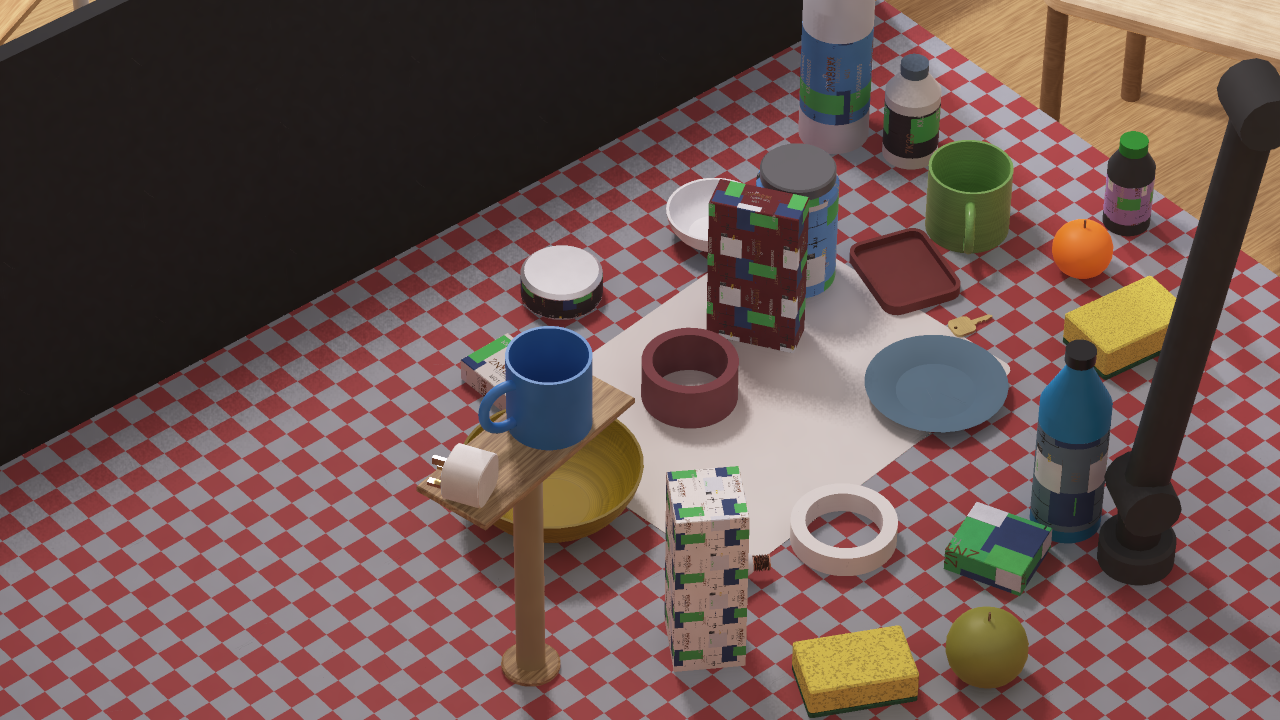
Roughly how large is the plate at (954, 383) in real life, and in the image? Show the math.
True size ≈ 14.3 cm
Edges: (865, 383), (1007, 383)
Apparent size = 1007 − 865 = 142 px
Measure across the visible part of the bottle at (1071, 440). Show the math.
True size ≈ 7.0 cm
Edges: (1036, 437), (1108, 444)
Apparent size = √((1108 − 1036)² + (444 − 437)²) = 72 px
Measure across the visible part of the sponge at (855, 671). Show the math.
True size ≈ 11.2 cm
Edges: (796, 681), (913, 662)
Apparent size = √((913 − 796)² + (681 − 662)²) = 119 px
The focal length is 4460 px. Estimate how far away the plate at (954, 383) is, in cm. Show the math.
Distance from the camera = focal length × true size / apparent size = 4460 × 14.3 / 142 = 449.1 cm
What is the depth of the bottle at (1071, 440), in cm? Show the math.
Distance from the camera = focal length × true size / apparent size = 4460 × 7.0 / 72 = 433.6 cm
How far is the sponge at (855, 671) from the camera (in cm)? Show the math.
Distance from the camera = focal length × true size / apparent size = 4460 × 11.2 / 119 = 419.8 cm
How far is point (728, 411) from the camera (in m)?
4.48
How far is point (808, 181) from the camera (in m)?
4.52
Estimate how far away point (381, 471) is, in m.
4.42
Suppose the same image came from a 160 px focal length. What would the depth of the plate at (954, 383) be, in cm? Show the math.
Distance from the camera = focal length × true size / apparent size = 160 × 14.3 / 142 = 16.1 cm
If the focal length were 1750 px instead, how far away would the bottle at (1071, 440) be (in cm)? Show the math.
Distance from the camera = focal length × true size / apparent size = 1750 × 7.0 / 72 = 170.1 cm
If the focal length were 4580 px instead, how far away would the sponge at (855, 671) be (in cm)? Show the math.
Distance from the camera = focal length × true size / apparent size = 4580 × 11.2 / 119 = 431.1 cm
